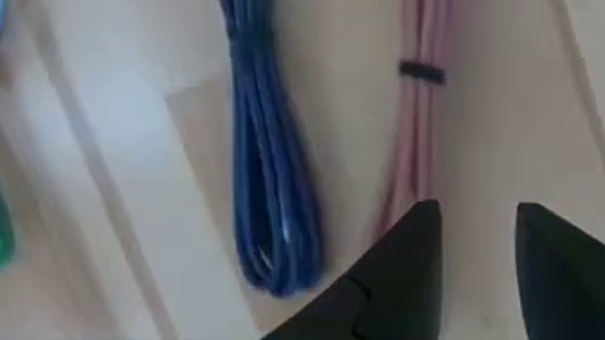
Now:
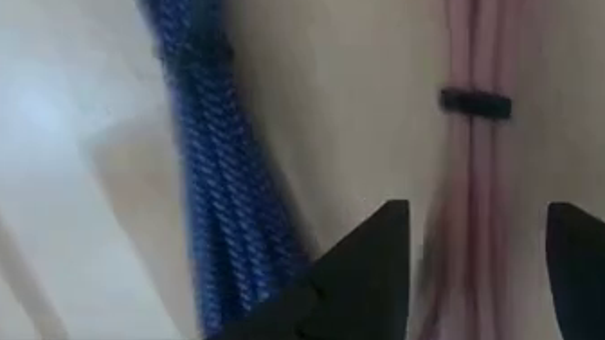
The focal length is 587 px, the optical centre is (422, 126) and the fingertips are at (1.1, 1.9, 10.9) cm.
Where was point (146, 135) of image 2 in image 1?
[211, 93]
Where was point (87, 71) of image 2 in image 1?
[175, 50]
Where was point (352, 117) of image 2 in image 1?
[345, 83]
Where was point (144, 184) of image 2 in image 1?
[207, 130]
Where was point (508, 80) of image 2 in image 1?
[441, 57]
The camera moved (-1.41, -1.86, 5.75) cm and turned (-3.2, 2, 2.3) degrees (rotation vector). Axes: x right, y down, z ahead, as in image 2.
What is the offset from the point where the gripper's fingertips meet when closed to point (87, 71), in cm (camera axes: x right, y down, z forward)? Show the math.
Same point in image 1: (175, 50)
Lens distortion: small
Without the rotation = (175, 50) rotated by (3.2, -2, -2.3) degrees = (145, 26)
Shift in x = 145 − 87 = 58 px
Pixels from centre = 145 − 422 = -277 px
Depth = (focal length × move right − pixels from centre × move ahead) / shift = (587 × (-1.41) − (-277) × 5.75) / 58 = (-827.67 − (-1592.75)) / 58 = 765.08 / 58 = 13.2 cm
Right of the camera = (x − centre x) × depth / focal length = (87 − 422) × 13.2 / 587 = -7.5 cm
Down from the camera = (y − centre y) × depth / focal length = (71 − 126) × 13.2 / 587 = -1.2 cm
Offset = (right, down, depth) − fingertips = (-7.5, -1.2, 13.2) − (1.1, 1.9, 10.9) = (-8.6, -3.1, 2.3) cm
Between the fingers? no
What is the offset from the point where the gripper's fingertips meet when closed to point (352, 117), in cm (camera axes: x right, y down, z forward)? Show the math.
Same point in image 1: (345, 83)
Lens distortion: small
Without the rotation = (345, 83) rotated by (3.2, -2, -2.3) degrees = (321, 53)
Shift in y = 53 − 117 = -64 px
Pixels from centre = 53 − 126 = -73 px
Depth = (focal length × move down − pixels from centre × move ahead) / shift = (587 × (-1.86) − (-73) × 5.75) / (-64) = (-1091.82 − (-419.75)) / (-64) = -672.07 / (-64) = 10.5 cm
Right of the camera = (x − centre x) × depth / focal length = (352 − 422) × 10.5 / 587 = -1.3 cm
Down from the camera = (y − centre y) × depth / focal length = (117 − 126) × 10.5 / 587 = -0.2 cm
Offset = (right, down, depth) − fingertips = (-1.3, -0.2, 10.5) − (1.1, 1.9, 10.9) = (-2.4, -2.1, -0.4) cm
Between the fingers? no
